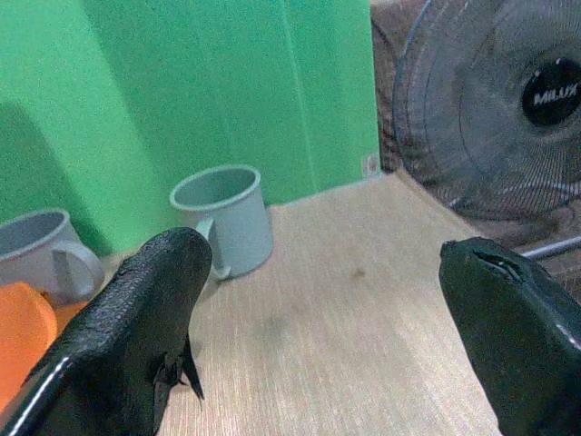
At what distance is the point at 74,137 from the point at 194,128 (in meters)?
0.111

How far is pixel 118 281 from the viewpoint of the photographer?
0.230ft

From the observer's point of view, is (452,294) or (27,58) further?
(27,58)

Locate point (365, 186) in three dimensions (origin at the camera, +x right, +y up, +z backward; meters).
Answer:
(0.084, 0.039, -0.439)

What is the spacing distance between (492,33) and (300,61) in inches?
12.93

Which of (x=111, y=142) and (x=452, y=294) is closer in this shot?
(x=452, y=294)

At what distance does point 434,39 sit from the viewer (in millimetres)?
527

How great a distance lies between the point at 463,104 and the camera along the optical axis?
0.547m

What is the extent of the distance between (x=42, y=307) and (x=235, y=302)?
0.448ft

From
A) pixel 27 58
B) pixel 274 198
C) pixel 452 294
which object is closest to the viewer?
pixel 452 294

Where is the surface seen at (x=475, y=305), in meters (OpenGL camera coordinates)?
(0.041, -0.020, -0.083)

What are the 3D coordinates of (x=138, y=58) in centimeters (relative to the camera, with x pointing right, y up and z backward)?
(-14.1, 14.5, -32.9)

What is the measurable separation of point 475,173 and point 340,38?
14.27 inches

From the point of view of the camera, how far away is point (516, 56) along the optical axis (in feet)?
1.723

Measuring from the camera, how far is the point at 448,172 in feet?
1.993

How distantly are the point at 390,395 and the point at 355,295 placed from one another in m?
0.090

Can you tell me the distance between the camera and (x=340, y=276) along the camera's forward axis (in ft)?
1.030

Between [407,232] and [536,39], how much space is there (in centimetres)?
39.8

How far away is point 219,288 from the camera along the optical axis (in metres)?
0.328

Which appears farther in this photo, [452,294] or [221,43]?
[221,43]

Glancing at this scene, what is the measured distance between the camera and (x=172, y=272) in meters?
0.078

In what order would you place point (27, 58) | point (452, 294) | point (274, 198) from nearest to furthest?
1. point (452, 294)
2. point (27, 58)
3. point (274, 198)

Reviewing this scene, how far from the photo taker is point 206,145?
14.97 inches
